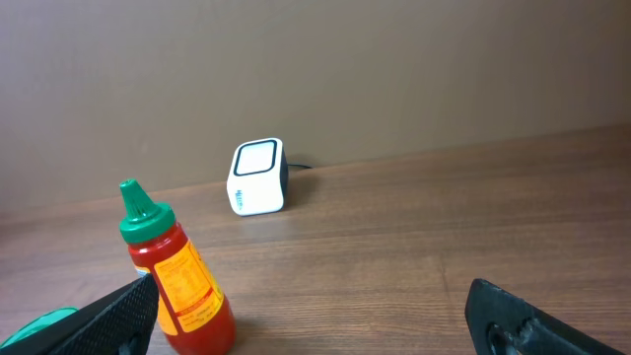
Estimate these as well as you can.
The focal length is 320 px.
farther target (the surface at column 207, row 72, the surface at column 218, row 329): surface at column 207, row 72
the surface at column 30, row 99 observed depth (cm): 65
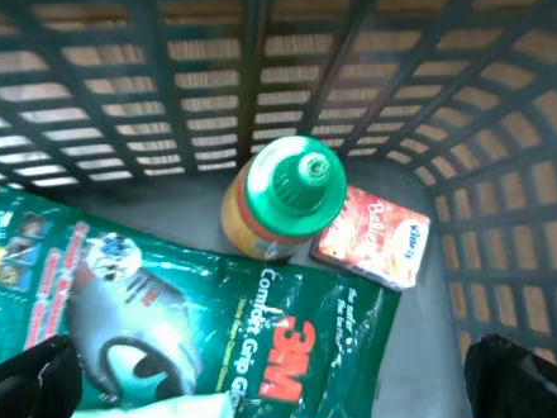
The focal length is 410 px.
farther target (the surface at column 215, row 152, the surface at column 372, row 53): surface at column 215, row 152
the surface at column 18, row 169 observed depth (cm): 24
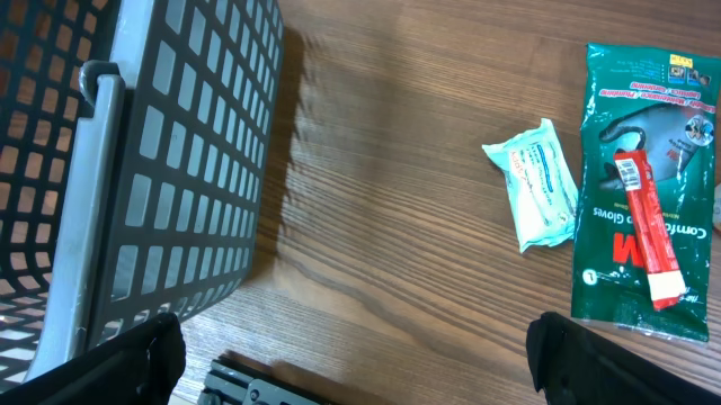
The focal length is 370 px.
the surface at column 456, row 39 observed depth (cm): 43
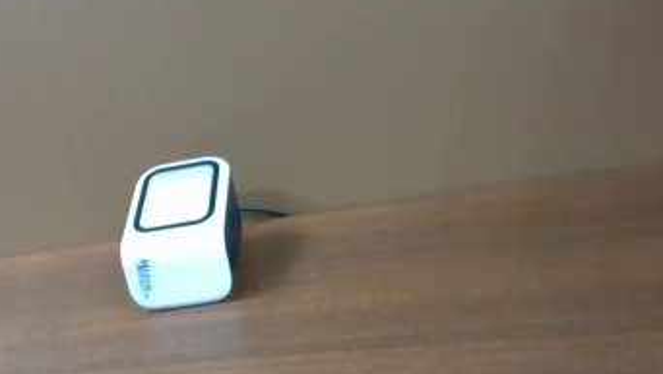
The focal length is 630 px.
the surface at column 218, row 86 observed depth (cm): 60
